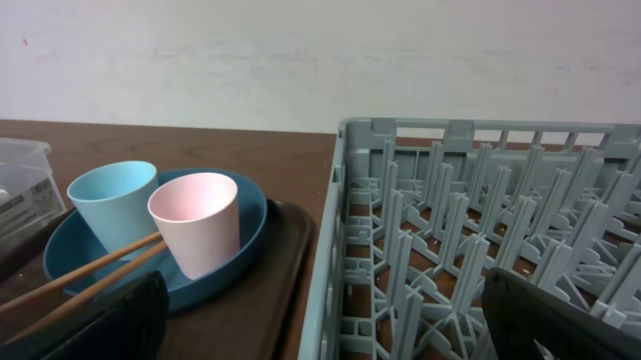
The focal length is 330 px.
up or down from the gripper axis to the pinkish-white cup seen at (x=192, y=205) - Down
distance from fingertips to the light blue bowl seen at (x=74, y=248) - 32 centimetres
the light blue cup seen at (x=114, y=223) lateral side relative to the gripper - Left
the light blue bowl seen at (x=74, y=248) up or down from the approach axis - Down
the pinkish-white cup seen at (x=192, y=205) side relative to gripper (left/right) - Left
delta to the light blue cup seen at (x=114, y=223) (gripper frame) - 18 centimetres left, 9 centimetres down and 18 centimetres forward
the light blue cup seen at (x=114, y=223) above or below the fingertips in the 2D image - Above
